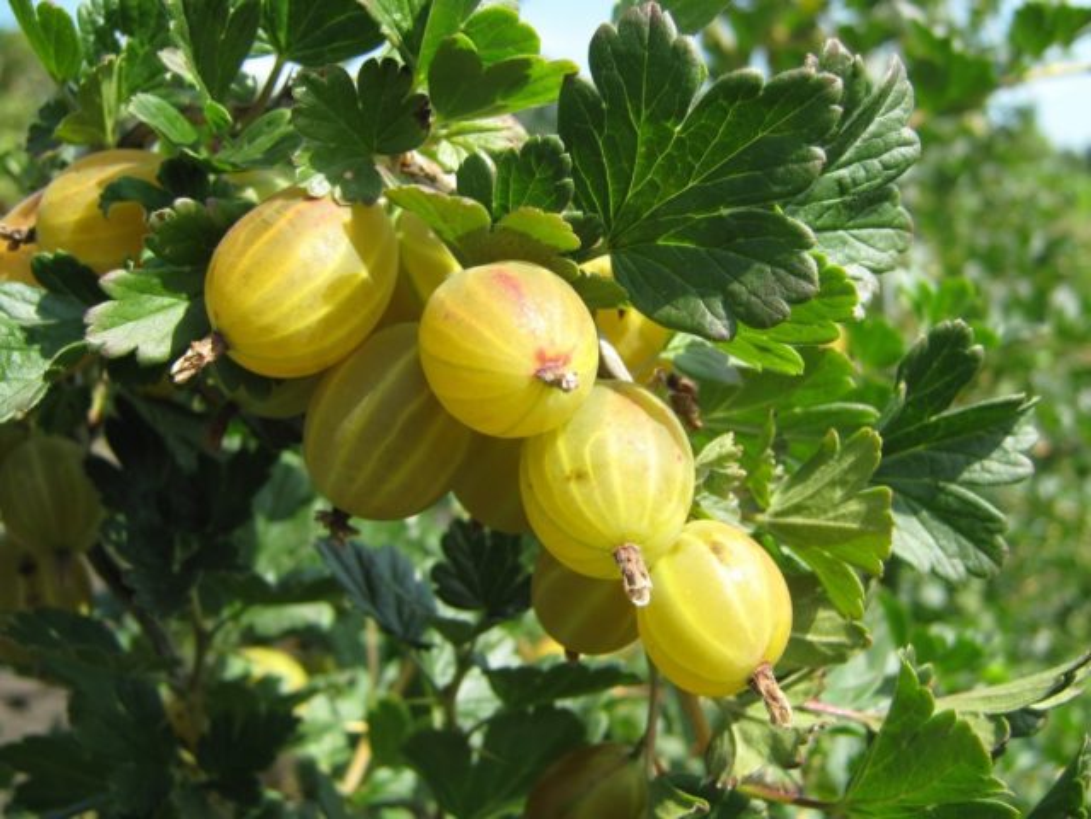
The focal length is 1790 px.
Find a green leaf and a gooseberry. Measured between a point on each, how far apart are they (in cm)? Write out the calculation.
Green leaf: at (950, 458), depth ≈ 22.9 cm
Gooseberry: at (609, 483), depth ≈ 18.5 cm
Offset in the image plane ≈ 4.5 cm
Depth offset = 22.9 − 18.5 = 4.4 cm
Straight-line distance = √(offset in the image plane² + depth offset²) = √(4.5² + 4.4²) = 6.3 cm
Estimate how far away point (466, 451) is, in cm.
20.2
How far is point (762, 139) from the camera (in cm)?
19.4
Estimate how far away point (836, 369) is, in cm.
22.7
